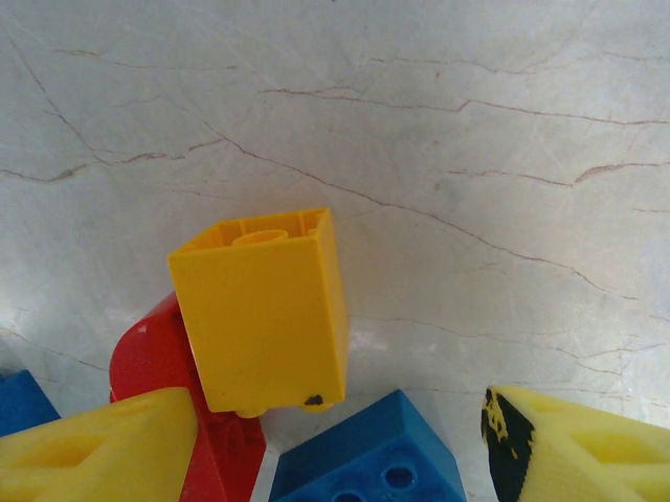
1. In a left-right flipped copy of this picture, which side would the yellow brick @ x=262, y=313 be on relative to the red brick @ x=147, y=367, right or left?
Left.
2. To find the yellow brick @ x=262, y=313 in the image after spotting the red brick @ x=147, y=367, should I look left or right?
Right.
